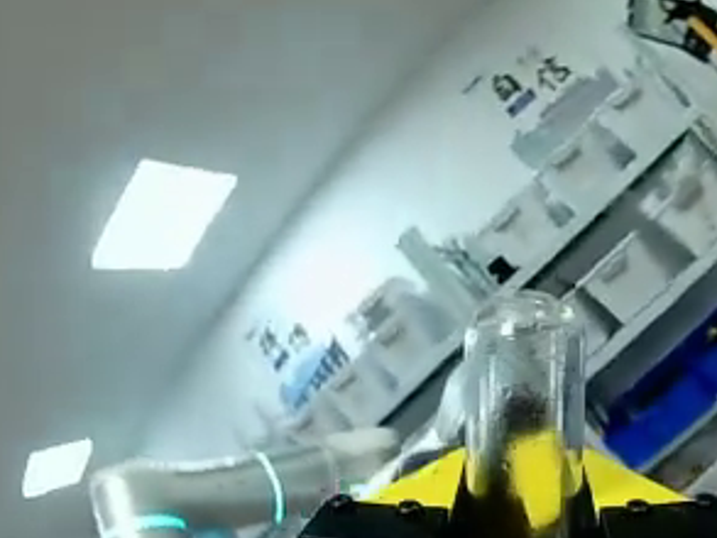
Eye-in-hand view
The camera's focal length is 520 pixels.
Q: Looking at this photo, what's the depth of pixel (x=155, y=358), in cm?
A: About 337.1 cm.
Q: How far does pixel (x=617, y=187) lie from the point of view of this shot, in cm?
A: About 161.8 cm.
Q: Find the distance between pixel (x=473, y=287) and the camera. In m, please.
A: About 2.092 m.
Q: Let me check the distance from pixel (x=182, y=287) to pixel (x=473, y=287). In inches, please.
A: About 70.0 in.
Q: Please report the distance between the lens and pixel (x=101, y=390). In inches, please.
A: About 125.3 in.
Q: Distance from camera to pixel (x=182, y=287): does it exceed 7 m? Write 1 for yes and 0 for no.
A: 0
